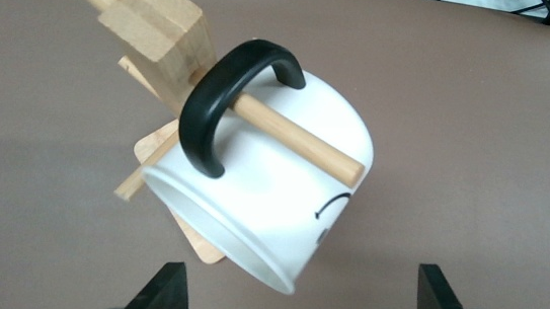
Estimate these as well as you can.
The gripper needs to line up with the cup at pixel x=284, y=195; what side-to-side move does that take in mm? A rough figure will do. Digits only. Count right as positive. -8
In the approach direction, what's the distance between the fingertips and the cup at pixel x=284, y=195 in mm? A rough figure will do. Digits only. 7
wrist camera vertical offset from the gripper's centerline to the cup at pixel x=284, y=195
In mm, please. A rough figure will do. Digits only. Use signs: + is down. -37
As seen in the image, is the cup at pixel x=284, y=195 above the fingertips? yes
